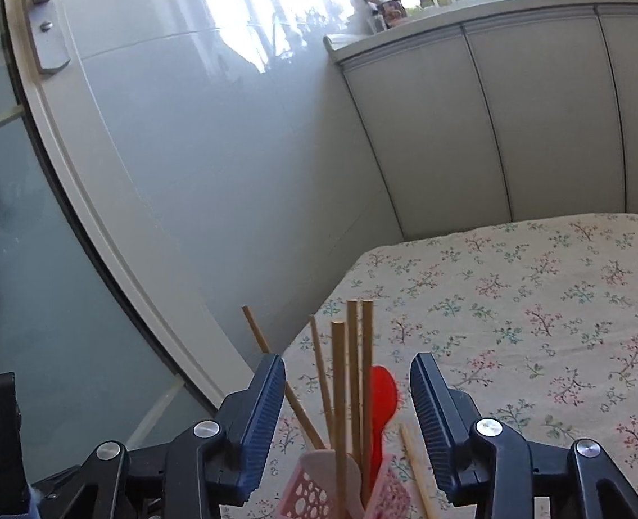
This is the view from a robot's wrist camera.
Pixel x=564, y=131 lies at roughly 29.6 inches from the camera.
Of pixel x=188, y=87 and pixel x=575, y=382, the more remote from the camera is pixel x=188, y=87.
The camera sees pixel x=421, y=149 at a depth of 40.3 inches.
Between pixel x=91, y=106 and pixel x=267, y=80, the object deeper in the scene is pixel x=267, y=80.
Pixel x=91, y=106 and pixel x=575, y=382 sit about 24.4 inches from each other.
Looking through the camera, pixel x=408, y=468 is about 11.8 inches away.
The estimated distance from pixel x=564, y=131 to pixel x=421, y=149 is 18.0 inches.
